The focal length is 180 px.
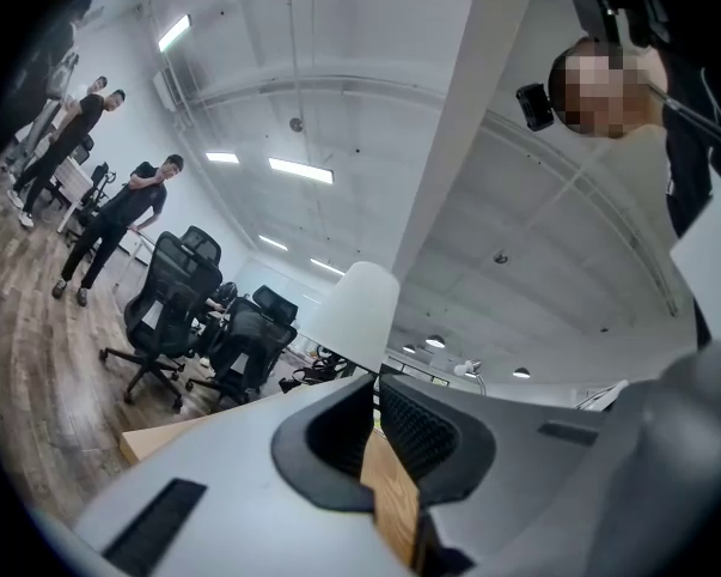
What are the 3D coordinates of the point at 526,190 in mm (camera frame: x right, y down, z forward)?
(2146, -1285, 1649)

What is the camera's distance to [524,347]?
452.9cm

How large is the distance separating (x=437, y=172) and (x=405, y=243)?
0.823 meters

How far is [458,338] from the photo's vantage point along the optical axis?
601.9 cm

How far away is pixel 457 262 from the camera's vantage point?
3528 mm

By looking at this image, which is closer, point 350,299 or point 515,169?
point 350,299

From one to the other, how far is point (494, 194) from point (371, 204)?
2234mm

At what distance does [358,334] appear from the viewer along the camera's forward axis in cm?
27.4

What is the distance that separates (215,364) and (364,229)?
154.43 inches

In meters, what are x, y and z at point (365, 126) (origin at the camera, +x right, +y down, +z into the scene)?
(0.040, -2.329, 2.082)

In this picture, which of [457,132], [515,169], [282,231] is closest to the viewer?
[457,132]

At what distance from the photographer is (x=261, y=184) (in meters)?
4.303

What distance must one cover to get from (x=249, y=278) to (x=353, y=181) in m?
4.772

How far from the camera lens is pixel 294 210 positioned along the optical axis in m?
4.746

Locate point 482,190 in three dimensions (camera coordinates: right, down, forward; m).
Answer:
(1.700, -1.384, 2.052)

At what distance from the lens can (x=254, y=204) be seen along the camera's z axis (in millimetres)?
5184

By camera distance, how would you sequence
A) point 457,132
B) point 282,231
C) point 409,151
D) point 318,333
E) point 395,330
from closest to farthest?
point 318,333
point 457,132
point 409,151
point 282,231
point 395,330

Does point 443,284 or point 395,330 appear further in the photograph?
point 395,330

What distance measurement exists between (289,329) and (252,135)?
4.314m

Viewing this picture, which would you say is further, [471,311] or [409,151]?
[471,311]

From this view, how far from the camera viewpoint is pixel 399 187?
9.204ft

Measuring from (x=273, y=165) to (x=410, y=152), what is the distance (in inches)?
85.26

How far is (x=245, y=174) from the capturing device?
414.8 cm
